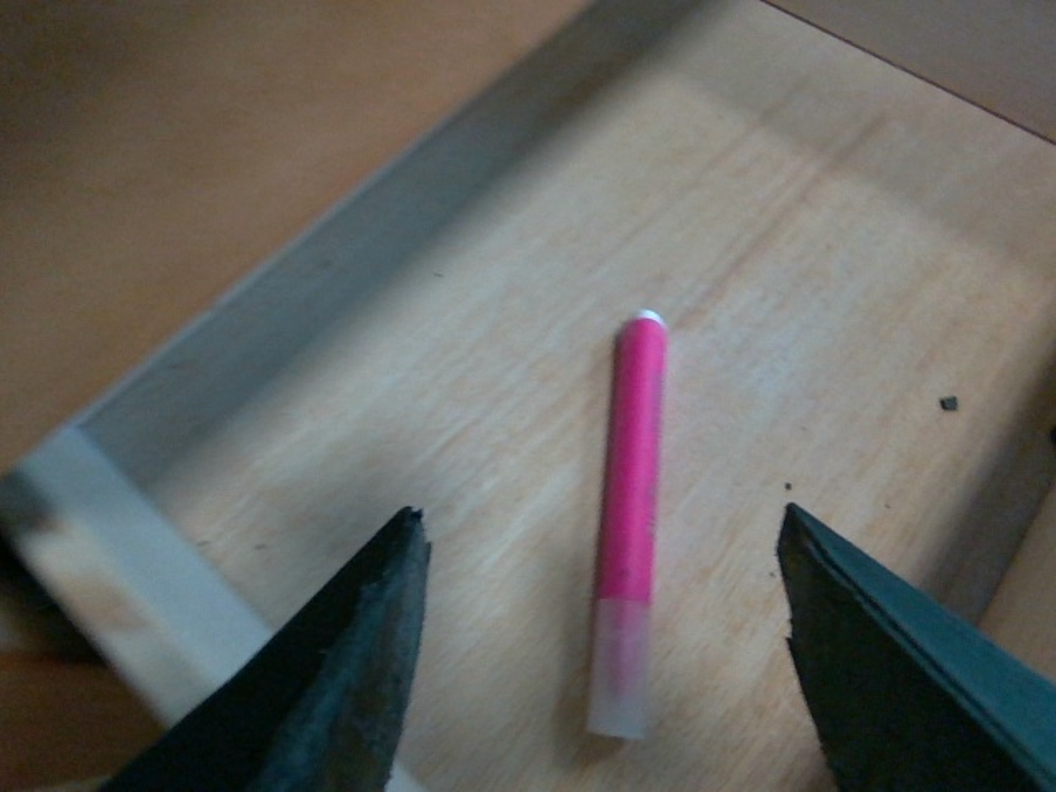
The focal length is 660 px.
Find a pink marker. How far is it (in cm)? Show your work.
Location: (629, 512)
Edges: (615, 734), (642, 312)
Size in pixels = √((642 - 615)² + (734 - 312)²) = 423 px
Physical size ≈ 13.0 cm
Depth = focal length · physical size / size in pixels = 660 · 13.0 / 423 = 20.3 cm
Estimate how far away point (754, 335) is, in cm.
23.1
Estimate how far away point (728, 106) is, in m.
0.280
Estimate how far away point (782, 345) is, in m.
0.230
